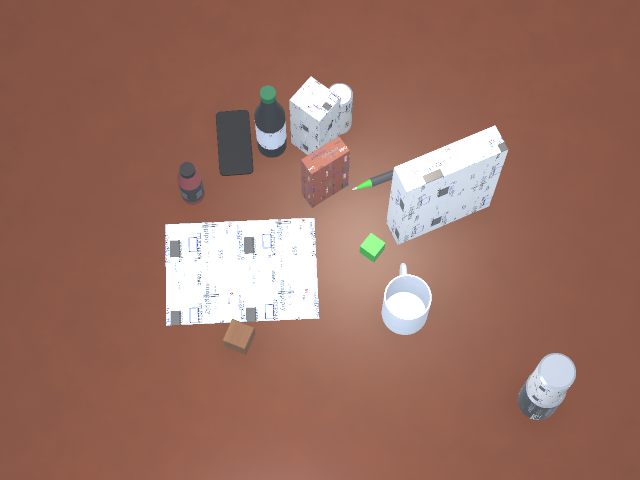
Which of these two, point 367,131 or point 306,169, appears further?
point 367,131

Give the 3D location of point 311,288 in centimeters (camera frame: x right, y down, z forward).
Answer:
(-1.7, 9.5, 248.0)

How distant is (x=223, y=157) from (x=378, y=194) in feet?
1.060

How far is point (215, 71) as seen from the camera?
2.646m

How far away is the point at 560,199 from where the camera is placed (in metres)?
2.546

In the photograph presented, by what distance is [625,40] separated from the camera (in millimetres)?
2672

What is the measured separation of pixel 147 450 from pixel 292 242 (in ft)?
1.620

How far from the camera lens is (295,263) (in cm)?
249.8

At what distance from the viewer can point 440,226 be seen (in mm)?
2522

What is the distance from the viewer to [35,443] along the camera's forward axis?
2374mm

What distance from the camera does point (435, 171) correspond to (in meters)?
2.267

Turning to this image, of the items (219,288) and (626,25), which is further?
(626,25)

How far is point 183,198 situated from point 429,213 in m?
0.496

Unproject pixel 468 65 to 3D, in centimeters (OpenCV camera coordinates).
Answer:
(31.1, -36.5, 265.1)

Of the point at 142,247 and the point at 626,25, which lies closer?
the point at 142,247

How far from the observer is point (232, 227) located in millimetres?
2524

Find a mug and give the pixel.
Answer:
(406, 303)

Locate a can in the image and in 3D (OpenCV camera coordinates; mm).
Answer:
[551,378], at (398, 238, 2180)

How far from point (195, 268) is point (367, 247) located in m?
0.341
